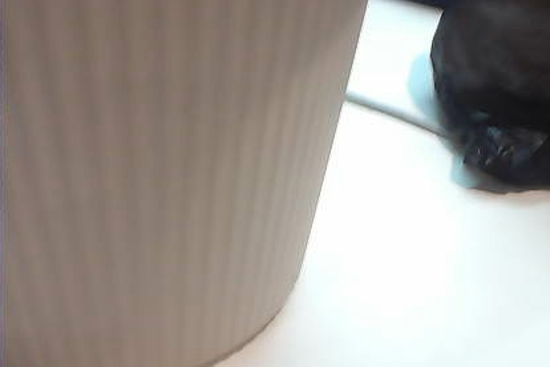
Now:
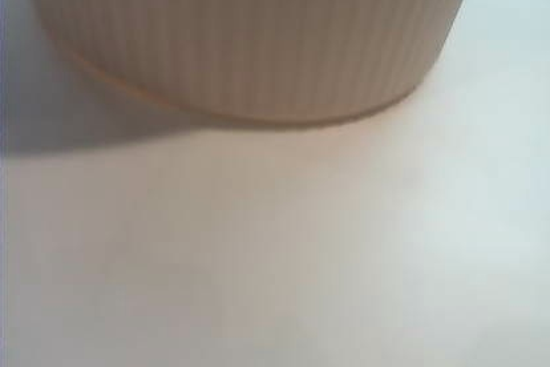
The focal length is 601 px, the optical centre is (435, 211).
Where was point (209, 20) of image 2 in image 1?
[75, 330]
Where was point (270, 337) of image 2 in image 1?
out of view
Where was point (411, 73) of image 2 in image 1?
[273, 306]
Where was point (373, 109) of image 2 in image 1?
[243, 343]
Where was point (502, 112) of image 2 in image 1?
[363, 314]
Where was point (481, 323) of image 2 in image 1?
out of view
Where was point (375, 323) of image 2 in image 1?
out of view
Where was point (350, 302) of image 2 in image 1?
out of view
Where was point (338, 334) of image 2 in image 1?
out of view
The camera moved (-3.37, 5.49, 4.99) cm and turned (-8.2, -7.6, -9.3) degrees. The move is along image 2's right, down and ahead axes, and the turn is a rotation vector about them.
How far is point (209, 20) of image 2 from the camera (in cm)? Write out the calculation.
Same point in image 1: (75, 330)
Lens distortion: small
With the camera's turn undone = (75, 330) rotated by (8.2, 7.6, 9.3) degrees = (172, 189)
Disparity in y = 189 - 20 = 169 px
Pixels from centre = 189 - 211 = -22 px
Depth = (focal length * move down - pixels from centre * move ahead) / disparity = (601 * 5.49 - (-22) * 4.99) / 169 = (3299.49 - (-109.78)) / 169 = 3409.27 / 169 = 20.2 cm
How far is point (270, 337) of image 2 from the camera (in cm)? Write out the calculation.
Same point in image 1: out of view, so can't triangulate
Estimated depth ~ 19.0 cm
